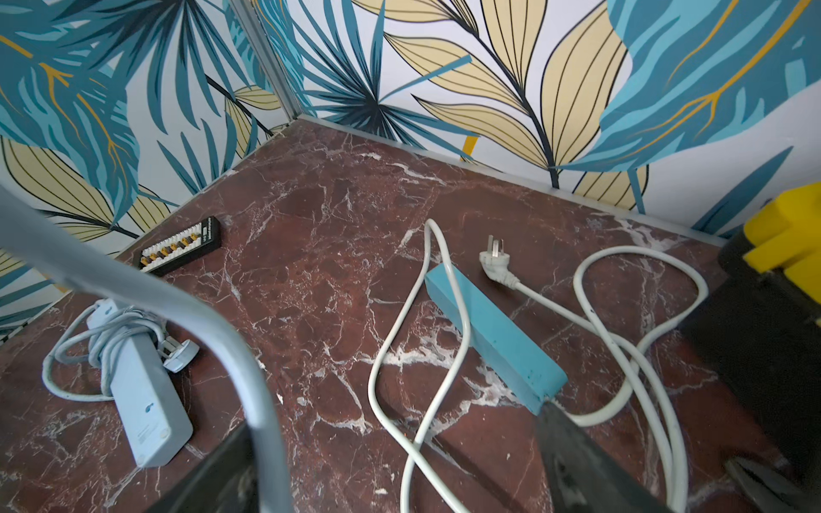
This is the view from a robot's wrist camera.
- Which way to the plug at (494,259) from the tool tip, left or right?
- Right.
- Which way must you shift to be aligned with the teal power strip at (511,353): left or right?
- Confirmed: right.
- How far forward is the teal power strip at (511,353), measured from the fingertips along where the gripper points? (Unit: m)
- 0.129 meters more.
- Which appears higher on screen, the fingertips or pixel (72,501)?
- The fingertips are higher in the shot.
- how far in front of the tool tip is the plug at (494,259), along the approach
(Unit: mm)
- About 238 millimeters along the axis.
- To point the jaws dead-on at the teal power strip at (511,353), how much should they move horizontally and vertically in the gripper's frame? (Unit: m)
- Shift 0.094 meters to the right and 0.101 meters down.
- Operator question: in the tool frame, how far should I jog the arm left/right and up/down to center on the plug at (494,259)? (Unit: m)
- The alignment correction needed for the plug at (494,259) in the gripper's own frame is 0.105 meters to the right and 0.070 meters down.
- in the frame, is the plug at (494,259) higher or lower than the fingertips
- The plug at (494,259) is higher in the frame.
